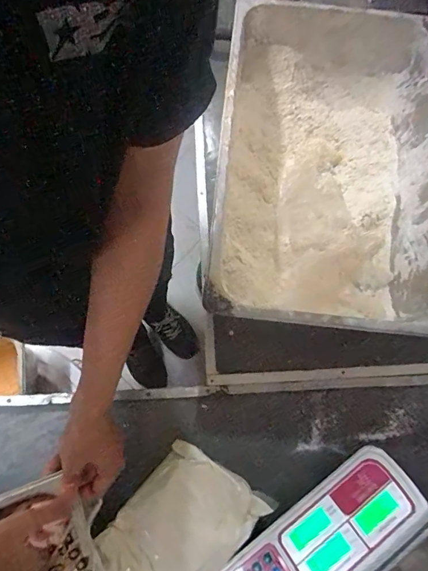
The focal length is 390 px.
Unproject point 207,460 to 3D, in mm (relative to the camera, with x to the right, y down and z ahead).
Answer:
(-9, 231, 533)

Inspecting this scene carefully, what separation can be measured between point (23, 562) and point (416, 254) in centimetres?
64.3

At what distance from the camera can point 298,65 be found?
2.295ft

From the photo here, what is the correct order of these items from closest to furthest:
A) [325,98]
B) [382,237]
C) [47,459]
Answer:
[47,459], [382,237], [325,98]

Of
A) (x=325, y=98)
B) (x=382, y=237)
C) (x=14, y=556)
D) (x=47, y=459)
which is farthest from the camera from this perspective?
(x=325, y=98)

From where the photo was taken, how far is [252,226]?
65.8 cm

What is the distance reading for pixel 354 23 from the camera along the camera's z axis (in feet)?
2.205

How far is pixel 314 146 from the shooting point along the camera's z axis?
69.9 cm

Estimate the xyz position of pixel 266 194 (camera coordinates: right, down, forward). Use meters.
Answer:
(0.090, -0.158, 0.671)

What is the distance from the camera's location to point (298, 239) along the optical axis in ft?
2.136

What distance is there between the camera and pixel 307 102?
0.721 m

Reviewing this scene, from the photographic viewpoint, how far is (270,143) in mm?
693

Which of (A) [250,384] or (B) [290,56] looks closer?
(A) [250,384]

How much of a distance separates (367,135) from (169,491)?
661 millimetres

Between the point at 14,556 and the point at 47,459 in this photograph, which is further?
the point at 47,459

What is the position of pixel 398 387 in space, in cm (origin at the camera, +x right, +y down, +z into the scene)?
(28.6, 15.7, 62.5)

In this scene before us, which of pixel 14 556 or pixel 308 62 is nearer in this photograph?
pixel 14 556

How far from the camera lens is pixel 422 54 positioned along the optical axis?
636 mm

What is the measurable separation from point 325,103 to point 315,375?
0.501 metres

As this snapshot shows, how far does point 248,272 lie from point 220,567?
0.403 m

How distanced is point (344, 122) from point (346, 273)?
290mm

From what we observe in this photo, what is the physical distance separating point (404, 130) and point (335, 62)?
18.4 cm

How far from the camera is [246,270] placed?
63.5cm
